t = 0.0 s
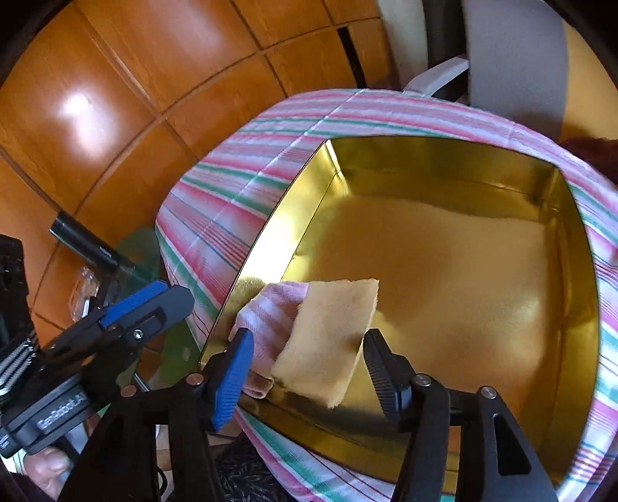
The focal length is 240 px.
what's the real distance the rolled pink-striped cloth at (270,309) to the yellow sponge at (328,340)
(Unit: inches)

1.8in

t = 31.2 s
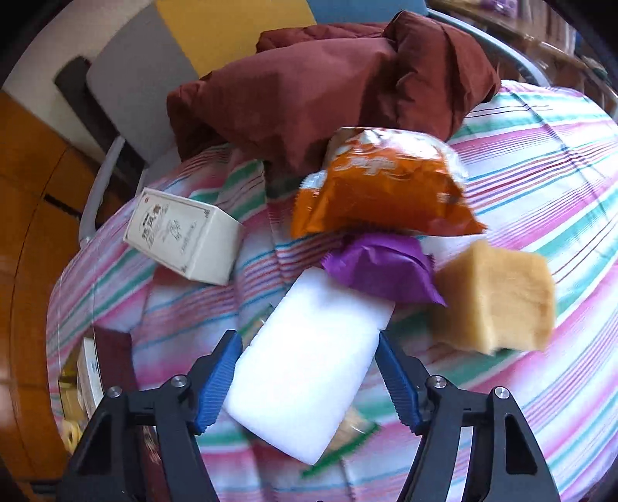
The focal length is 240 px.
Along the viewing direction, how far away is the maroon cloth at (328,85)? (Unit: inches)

5.8in

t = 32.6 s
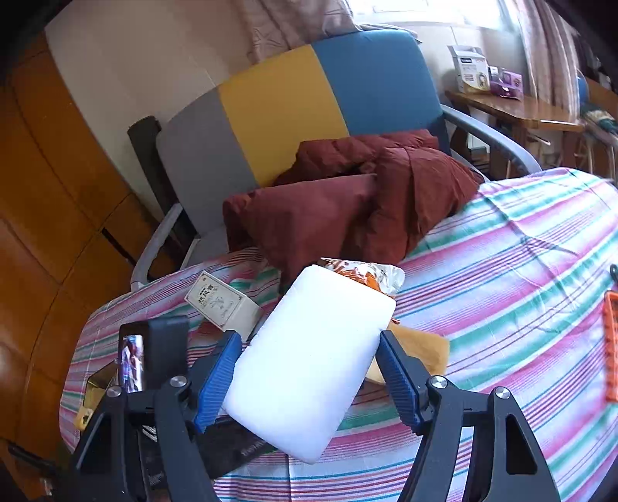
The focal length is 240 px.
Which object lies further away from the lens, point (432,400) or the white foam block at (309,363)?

The white foam block at (309,363)

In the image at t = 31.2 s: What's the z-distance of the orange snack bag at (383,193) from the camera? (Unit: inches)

4.7in

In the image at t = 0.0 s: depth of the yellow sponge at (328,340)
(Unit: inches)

4.9in

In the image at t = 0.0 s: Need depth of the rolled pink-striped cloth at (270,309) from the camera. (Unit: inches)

5.9in

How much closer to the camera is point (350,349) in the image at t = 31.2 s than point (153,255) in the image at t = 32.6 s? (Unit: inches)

24.3in

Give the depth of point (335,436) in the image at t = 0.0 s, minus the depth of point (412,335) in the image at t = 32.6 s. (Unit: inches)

-2.6in

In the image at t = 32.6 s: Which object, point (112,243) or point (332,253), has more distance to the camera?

Point (112,243)

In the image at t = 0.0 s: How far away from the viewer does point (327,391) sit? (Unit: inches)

4.3in

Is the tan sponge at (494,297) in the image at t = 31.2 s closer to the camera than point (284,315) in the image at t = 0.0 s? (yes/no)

Yes

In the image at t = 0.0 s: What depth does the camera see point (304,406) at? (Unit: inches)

5.5in

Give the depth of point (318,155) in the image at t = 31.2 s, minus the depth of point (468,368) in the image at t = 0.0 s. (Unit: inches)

2.4in

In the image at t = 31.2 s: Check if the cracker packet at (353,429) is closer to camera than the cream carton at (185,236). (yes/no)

Yes

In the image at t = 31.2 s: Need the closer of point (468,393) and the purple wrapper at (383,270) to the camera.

Point (468,393)

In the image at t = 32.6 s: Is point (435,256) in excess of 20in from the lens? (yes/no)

No

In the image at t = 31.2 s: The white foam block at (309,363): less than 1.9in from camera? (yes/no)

No

